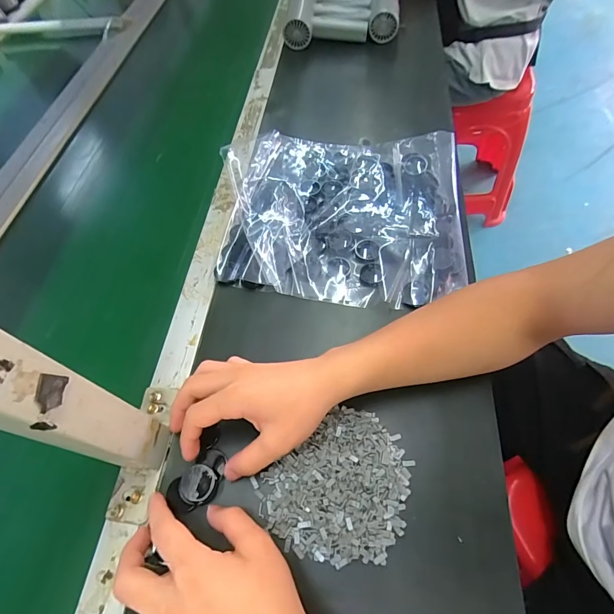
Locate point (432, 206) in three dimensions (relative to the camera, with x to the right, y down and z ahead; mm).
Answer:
(154, -123, 462)

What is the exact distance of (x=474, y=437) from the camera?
0.351 meters

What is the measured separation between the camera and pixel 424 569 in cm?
30.2

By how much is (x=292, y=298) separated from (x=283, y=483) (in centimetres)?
19.6

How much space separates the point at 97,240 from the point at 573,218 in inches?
82.23

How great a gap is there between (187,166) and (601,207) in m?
1.716

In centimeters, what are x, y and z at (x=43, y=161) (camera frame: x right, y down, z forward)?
(-84.7, -47.0, 121.3)

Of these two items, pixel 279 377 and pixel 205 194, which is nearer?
pixel 279 377

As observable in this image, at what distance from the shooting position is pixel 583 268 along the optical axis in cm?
32.0

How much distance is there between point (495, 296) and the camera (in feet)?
1.118

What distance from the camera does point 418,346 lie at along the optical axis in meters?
0.330

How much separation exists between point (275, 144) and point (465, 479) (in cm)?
49.4

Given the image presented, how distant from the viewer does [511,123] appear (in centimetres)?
105.4

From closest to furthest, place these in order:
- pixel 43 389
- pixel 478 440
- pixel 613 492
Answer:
pixel 43 389, pixel 478 440, pixel 613 492

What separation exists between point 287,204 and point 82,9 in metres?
1.508

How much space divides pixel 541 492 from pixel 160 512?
0.519 meters

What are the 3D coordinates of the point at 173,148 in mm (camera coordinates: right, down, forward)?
(-616, -733, 1744)

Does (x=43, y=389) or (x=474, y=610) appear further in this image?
(x=474, y=610)

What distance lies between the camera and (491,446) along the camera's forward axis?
1.135 ft

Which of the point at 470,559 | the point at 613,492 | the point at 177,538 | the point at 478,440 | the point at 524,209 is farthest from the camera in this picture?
the point at 524,209

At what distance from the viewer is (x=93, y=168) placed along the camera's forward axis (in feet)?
5.551

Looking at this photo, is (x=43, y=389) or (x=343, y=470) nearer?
(x=43, y=389)

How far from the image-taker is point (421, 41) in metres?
0.787
